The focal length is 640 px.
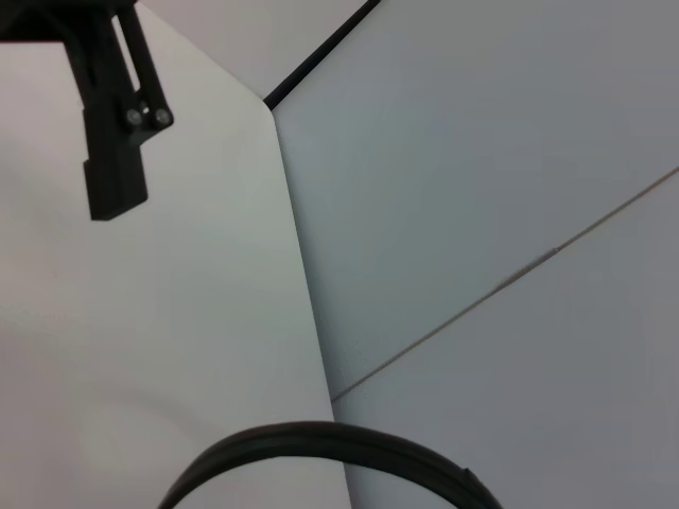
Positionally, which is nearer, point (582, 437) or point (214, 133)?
point (582, 437)

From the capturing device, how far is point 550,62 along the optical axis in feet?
1.641

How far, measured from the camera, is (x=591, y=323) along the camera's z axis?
393 millimetres

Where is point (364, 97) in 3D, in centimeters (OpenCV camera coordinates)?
(1.8, -16.2, 65.3)

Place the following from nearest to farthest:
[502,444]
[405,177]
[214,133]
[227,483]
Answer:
[227,483] → [502,444] → [405,177] → [214,133]

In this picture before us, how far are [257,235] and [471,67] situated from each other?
0.777ft

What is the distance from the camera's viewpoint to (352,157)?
625 millimetres

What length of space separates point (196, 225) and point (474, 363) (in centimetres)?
23.2

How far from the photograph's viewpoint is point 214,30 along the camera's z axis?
0.697 meters

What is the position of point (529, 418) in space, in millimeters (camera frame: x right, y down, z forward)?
(112, 100, 396)

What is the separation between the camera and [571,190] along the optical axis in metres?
0.441

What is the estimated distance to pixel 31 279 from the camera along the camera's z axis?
0.341 meters

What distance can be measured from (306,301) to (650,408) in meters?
0.289

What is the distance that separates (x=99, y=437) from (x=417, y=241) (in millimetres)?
289

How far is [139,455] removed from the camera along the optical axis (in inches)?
12.96

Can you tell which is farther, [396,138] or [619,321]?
[396,138]

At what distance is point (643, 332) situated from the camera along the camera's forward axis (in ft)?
1.214

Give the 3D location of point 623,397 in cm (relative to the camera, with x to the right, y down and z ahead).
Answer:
(15.5, 7.9, 36.3)

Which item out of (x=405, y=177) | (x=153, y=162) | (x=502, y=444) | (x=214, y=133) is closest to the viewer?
(x=502, y=444)

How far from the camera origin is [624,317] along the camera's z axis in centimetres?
38.1

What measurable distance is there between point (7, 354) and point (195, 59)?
1.501 ft

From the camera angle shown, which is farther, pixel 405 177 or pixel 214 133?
pixel 214 133

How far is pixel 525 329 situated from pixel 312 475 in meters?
0.170
